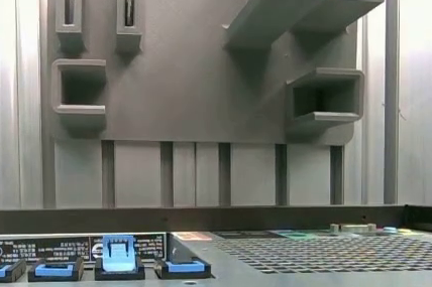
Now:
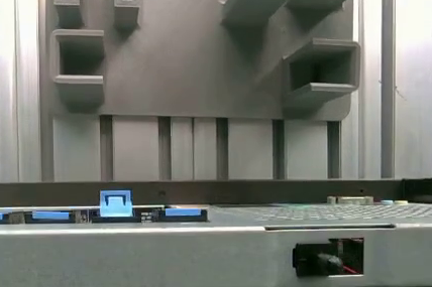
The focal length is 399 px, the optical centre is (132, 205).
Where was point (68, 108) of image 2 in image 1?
[69, 133]
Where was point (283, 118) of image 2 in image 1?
[285, 142]
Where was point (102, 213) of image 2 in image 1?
[105, 264]
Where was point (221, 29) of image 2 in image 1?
[224, 54]
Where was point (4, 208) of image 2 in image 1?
[5, 238]
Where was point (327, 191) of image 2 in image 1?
[330, 218]
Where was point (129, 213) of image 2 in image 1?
[132, 265]
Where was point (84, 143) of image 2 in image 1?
[86, 167]
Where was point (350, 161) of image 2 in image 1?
[353, 183]
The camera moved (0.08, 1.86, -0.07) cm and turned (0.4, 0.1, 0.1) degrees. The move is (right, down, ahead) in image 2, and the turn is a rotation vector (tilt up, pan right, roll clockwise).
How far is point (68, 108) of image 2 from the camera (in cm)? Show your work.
Match in image 1: (69, 133)
Lens distortion: small
With the camera's turn undone = (69, 133) rotated by (-0.4, -0.1, -0.1) degrees = (68, 136)
Disparity in y = 136 − 108 = 28 px
Pixels from centre = 136 − 205 = -69 px
Depth = (focal length × move down − pixels from centre × move ahead) / disparity = (399 × 1.86 − (-69) × (-0.07)) / 28 = (742.14 − 4.83) / 28 = 737.31 / 28 = 26.3 cm
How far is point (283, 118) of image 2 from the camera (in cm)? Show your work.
Match in image 1: (285, 142)
Lens distortion: small
With the camera's turn undone = (285, 142) rotated by (-0.4, -0.1, -0.1) degrees = (284, 145)
Disparity in y = 145 − 118 = 27 px
Pixels from centre = 145 − 205 = -60 px
Depth = (focal length × move down − pixels from centre × move ahead) / disparity = (399 × 1.86 − (-60) × (-0.07)) / 27 = (742.14 − 4.2) / 27 = 737.94 / 27 = 27.3 cm
